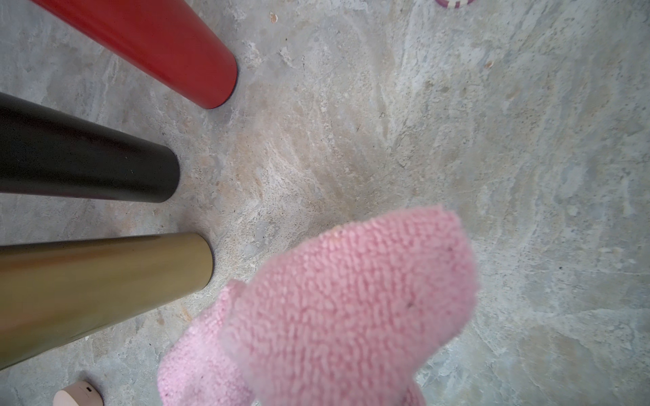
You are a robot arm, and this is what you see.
Quick sanity check: the surface at column 545, row 48 more than 11 cm out from the camera? True or false? True.
Work out how much farther the surface at column 343, row 24 lies from the camera than the surface at column 492, row 241 does. Roughly 3.4 cm.
From the camera, how far is the surface at column 390, row 68? Roughly 20.5 cm.
So how far away from us is the surface at column 109, row 181 in this picture? Roughly 21.2 cm.
quick q: the surface at column 164, row 290 under 40 cm from the cam? True or false? True.
